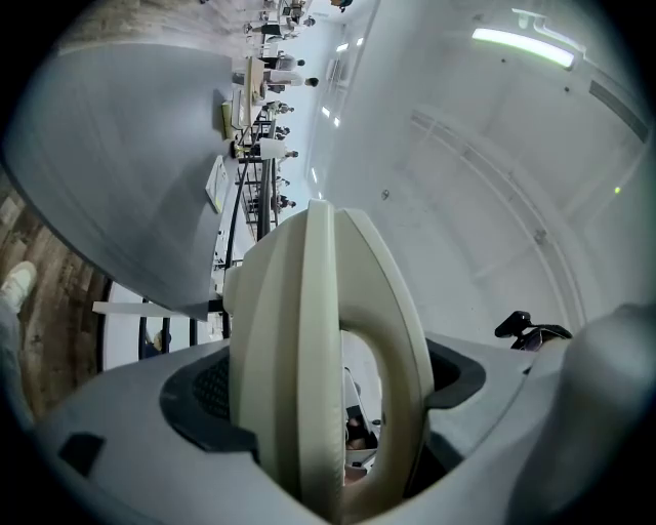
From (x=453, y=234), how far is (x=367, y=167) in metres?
2.329

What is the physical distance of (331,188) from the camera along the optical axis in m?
3.655

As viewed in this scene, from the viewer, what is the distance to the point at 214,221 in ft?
2.258

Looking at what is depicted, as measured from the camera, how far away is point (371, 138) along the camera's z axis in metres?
2.601

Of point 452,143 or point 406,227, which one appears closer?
point 452,143

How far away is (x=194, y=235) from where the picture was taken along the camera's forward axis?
1.600ft

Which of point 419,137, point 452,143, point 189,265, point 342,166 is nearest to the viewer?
point 189,265

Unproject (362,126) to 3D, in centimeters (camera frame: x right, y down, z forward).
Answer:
(65.1, -253.6, 236.9)

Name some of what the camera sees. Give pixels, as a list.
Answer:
- cream telephone (309, 360)

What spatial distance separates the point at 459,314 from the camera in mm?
2090

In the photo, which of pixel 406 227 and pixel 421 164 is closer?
pixel 421 164

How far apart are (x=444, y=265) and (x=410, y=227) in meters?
1.084

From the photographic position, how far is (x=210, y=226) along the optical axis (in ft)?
2.101

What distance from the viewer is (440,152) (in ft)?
6.550

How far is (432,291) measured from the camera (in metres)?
2.687

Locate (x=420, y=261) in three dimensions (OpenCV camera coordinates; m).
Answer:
(1.919, 0.043, 2.926)

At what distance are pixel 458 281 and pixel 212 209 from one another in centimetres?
320.1

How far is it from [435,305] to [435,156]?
109.28 inches
